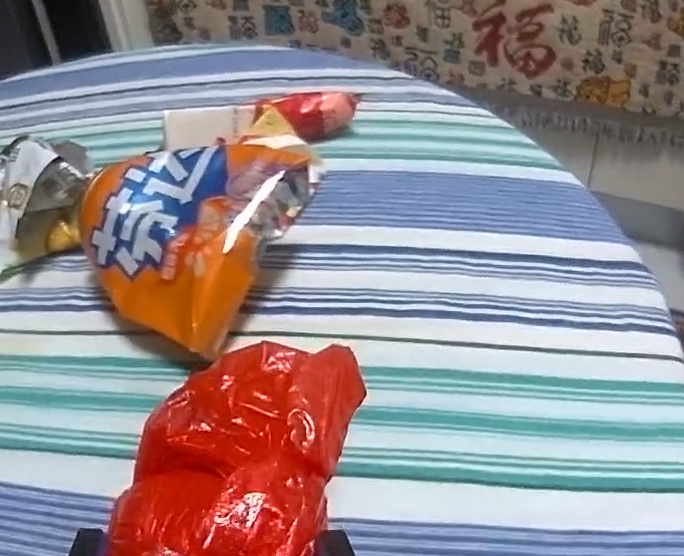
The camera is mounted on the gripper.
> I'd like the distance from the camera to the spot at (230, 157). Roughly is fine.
about 0.24 meters
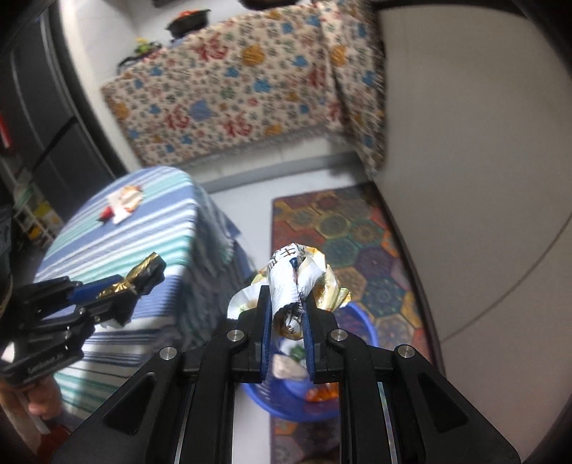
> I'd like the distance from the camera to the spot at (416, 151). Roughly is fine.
about 0.41 meters
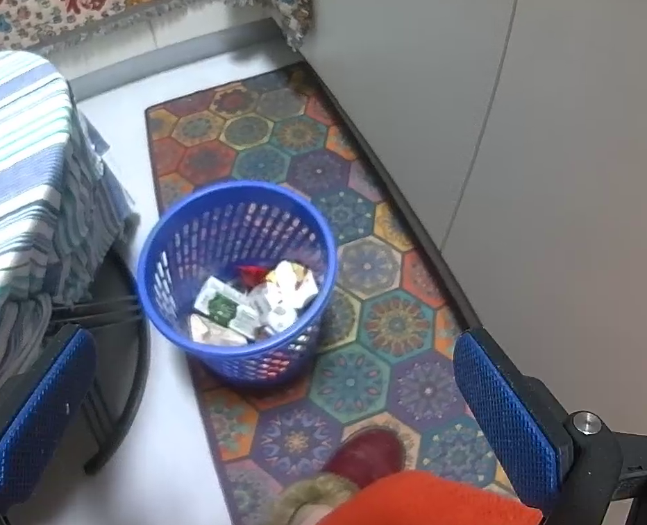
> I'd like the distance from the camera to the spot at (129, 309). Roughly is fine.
about 0.72 meters
